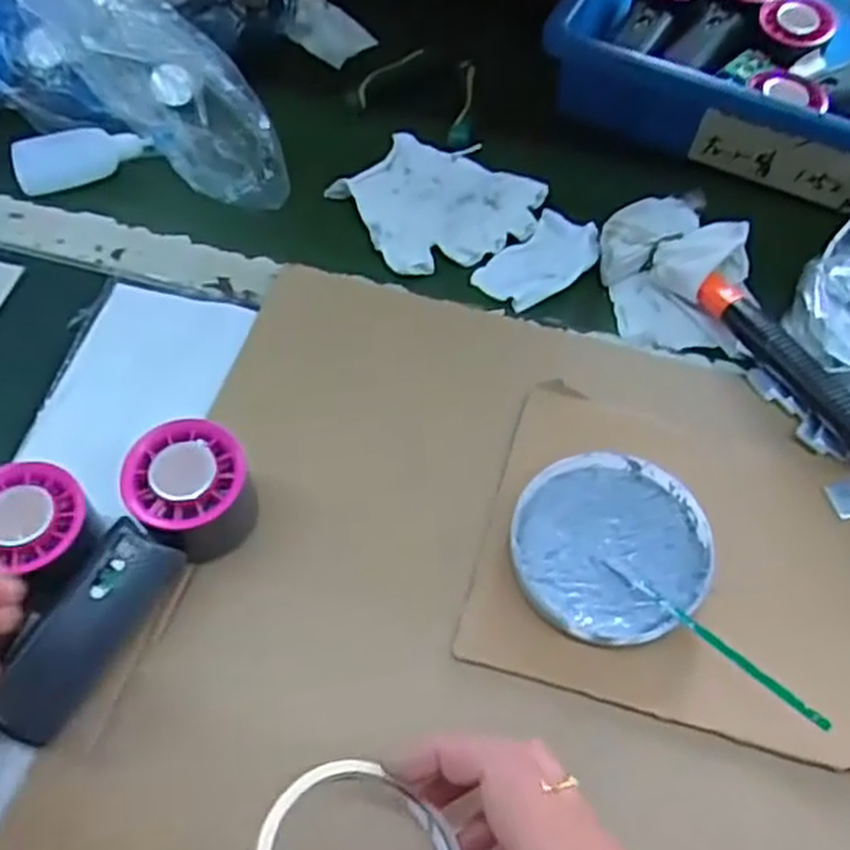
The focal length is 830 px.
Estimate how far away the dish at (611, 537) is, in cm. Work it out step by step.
Edges: (510, 549), (713, 549)
Actual span ~ 10.4 cm
Span in the image = 713 - 510 = 203 px
Depth = focal length * actual span / span in the image = 830 * 10.4 / 203 = 42.5 cm
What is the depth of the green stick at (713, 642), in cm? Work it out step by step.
Edges: (605, 558), (829, 730)
Actual span ~ 13.3 cm
Span in the image = sqrt((829 - 605)**2 + (730 - 558)**2) = 282 px
Depth = focal length * actual span / span in the image = 830 * 13.3 / 282 = 39.1 cm
